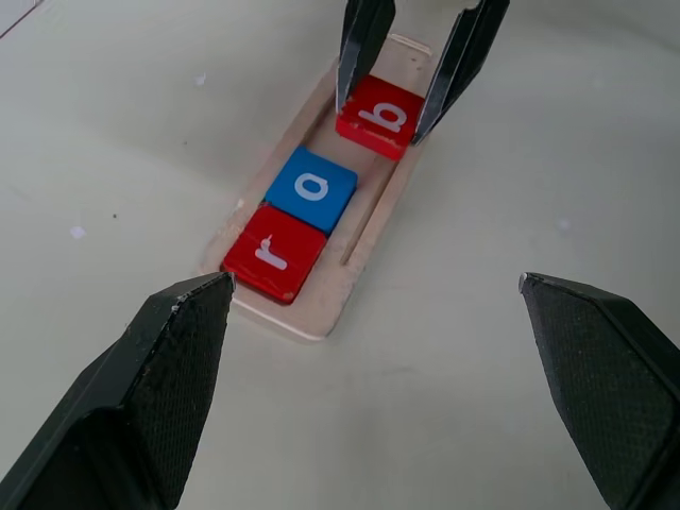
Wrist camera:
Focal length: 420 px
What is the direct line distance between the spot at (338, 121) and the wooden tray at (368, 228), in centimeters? About 4.7 centimeters, straight-line.
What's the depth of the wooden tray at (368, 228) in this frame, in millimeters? I'd say 183 millimeters.
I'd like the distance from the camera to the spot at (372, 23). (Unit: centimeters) That's 16.1 centimeters.
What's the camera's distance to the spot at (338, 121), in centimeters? 16.7 centimeters from the camera.
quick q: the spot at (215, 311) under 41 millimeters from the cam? no
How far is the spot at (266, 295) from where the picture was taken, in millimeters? The spot at (266, 295) sits about 166 millimeters away.
